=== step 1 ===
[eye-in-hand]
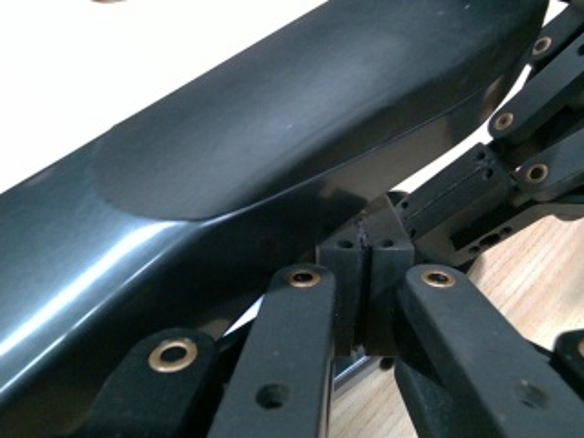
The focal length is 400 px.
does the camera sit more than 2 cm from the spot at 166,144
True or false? true
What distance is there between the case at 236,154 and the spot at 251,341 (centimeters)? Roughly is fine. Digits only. 3
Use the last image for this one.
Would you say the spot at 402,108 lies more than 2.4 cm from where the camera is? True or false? true
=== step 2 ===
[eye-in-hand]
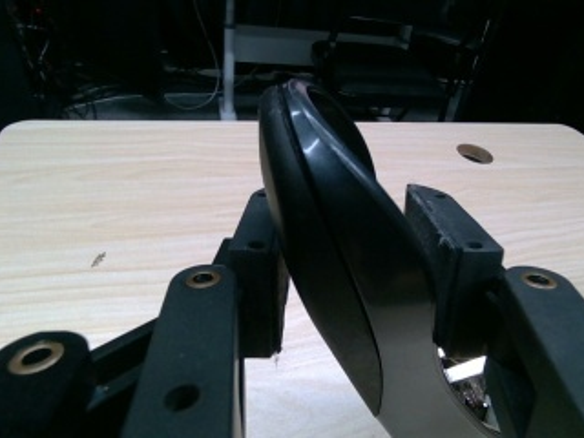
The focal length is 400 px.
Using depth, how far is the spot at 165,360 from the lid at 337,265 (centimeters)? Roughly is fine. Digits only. 3
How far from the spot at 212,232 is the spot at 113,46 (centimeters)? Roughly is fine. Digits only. 151
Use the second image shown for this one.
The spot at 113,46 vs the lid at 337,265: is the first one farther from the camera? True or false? true
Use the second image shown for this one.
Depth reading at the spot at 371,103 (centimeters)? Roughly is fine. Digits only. 122
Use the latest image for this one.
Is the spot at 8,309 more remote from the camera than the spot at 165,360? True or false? true
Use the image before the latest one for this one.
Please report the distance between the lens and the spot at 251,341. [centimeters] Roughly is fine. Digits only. 6
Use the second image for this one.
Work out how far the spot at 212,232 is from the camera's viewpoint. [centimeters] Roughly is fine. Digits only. 34
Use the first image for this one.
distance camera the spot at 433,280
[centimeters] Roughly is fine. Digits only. 7
